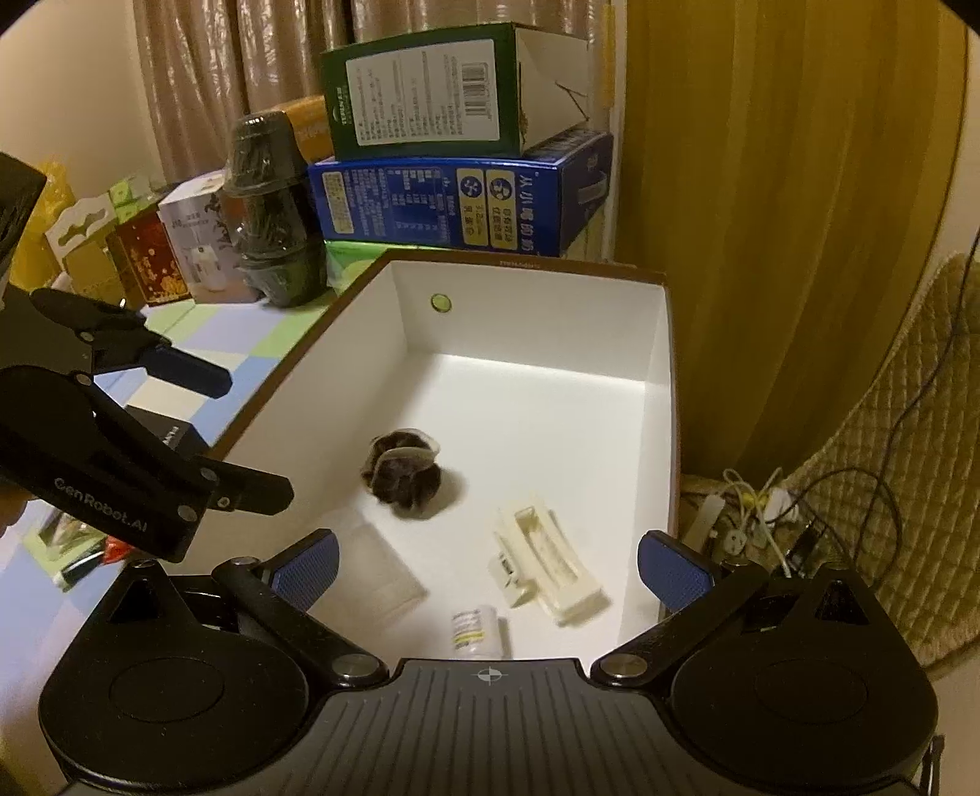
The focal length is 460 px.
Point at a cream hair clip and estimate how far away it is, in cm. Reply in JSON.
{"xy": [548, 566], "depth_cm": 27.2}
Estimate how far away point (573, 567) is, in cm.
26.8
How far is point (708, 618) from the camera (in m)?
0.067
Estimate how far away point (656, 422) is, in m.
0.303
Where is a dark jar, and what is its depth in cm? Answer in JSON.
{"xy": [270, 209], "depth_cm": 45.9}
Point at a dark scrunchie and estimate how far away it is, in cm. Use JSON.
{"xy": [402, 475], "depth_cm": 30.5}
